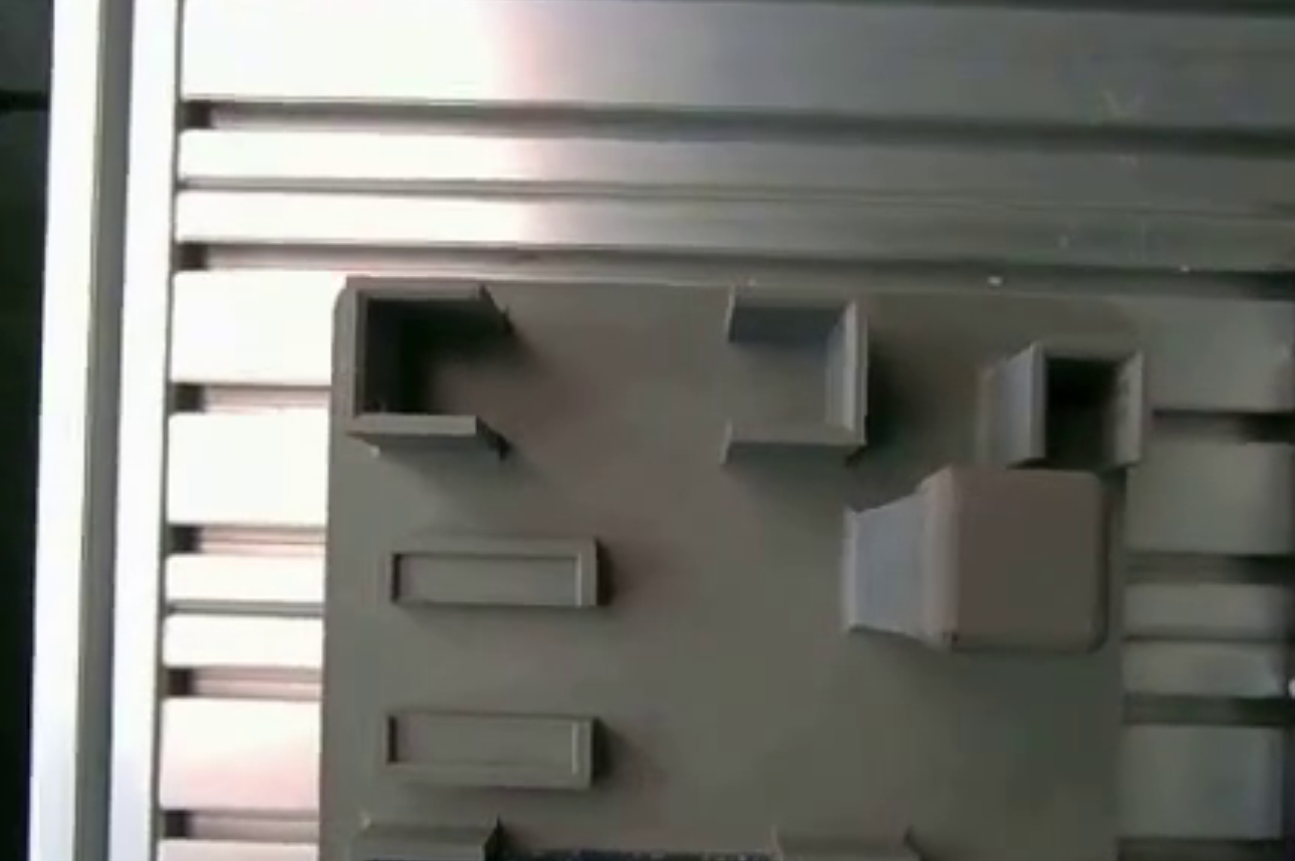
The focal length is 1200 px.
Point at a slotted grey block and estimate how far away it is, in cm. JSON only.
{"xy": [986, 558], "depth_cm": 18.6}
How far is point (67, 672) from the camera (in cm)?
33.2
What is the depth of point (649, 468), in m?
0.325
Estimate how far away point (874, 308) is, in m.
0.327
